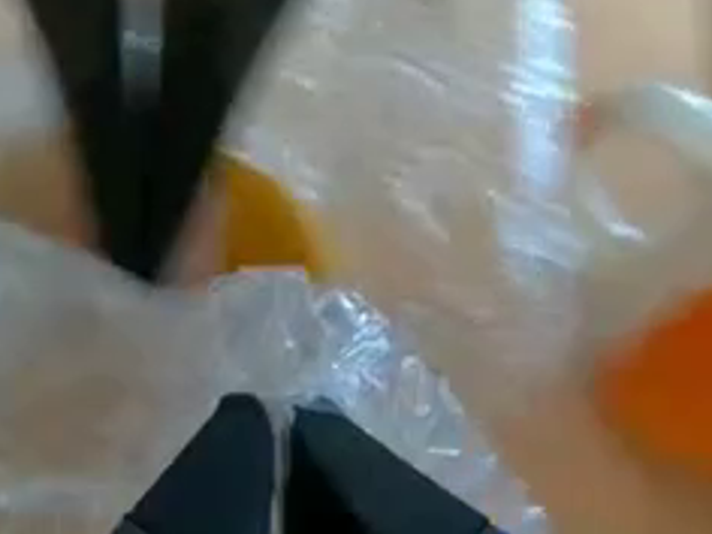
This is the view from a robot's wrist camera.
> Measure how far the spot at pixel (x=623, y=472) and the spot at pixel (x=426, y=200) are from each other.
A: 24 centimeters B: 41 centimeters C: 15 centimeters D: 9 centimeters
D
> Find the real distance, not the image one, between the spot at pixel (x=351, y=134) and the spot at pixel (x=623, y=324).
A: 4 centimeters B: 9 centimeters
B
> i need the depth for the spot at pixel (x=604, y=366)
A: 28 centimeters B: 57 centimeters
A
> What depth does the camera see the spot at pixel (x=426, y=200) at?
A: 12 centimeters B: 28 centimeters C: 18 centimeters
B
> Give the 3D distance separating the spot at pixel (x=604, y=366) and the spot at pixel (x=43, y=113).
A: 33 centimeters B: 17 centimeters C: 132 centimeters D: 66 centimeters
B
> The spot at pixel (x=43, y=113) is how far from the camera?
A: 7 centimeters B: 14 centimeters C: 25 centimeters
C
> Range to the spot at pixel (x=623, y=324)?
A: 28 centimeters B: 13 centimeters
A
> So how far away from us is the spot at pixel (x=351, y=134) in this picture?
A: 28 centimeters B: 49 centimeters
A
